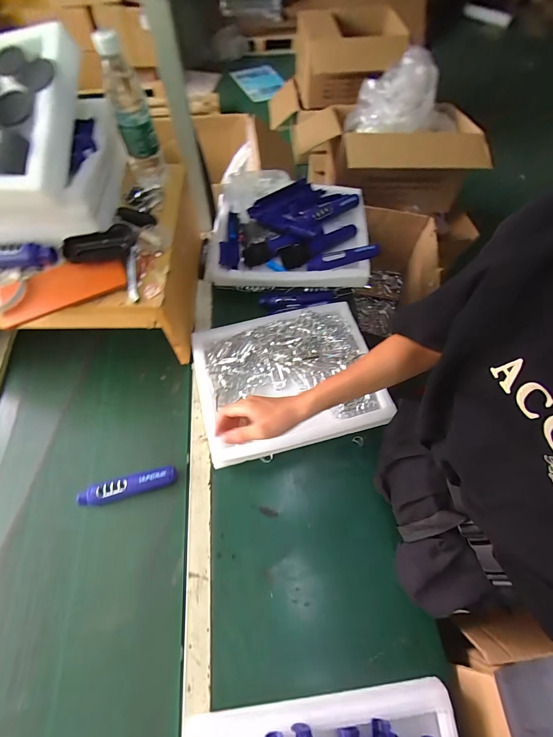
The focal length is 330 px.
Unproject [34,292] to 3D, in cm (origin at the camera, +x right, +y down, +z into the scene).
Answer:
(-39.5, -12.4, 54.2)

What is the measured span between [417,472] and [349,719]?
0.332 m

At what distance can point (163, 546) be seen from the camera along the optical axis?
0.579 m

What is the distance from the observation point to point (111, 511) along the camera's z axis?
590 millimetres

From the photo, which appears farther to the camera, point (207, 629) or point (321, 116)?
point (321, 116)

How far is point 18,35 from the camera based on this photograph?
52.2 cm

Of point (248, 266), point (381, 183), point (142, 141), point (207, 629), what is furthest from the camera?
point (381, 183)

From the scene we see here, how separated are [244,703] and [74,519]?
38.7 cm

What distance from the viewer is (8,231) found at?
1.821ft

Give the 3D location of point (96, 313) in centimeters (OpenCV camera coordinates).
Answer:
(-30.4, -9.3, 56.0)

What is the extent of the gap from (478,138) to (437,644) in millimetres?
1660

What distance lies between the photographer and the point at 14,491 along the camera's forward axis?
58.6cm

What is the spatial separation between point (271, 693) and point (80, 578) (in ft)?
1.127

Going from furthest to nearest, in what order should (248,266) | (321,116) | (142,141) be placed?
(321,116) > (248,266) > (142,141)

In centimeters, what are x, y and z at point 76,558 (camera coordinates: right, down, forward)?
(-33.4, 31.7, 55.5)

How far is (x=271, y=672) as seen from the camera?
488mm

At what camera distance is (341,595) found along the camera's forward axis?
537 mm

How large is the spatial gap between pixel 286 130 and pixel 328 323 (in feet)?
6.757

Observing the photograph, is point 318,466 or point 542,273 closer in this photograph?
point 542,273

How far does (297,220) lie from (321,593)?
2.513ft

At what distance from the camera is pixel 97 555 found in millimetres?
559

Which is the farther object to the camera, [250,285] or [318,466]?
[250,285]

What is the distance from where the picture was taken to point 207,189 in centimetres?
92.1
